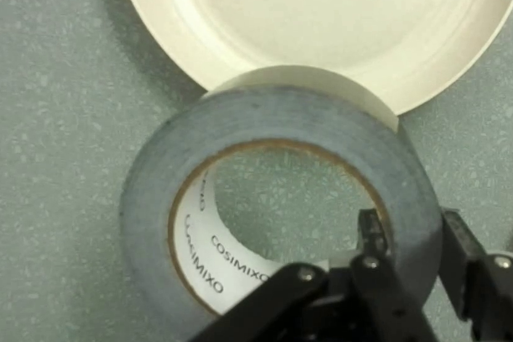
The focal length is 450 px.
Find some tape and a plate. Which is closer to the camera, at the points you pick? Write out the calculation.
Tape: pixel (318, 115), depth ≈ 13.9 cm
Plate: pixel (389, 22), depth ≈ 30.4 cm
Compare the depths: 13.9 < 30.4
Closer to the camera: tape
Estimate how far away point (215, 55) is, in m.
0.293
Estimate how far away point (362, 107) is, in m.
0.143
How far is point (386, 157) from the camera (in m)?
0.143
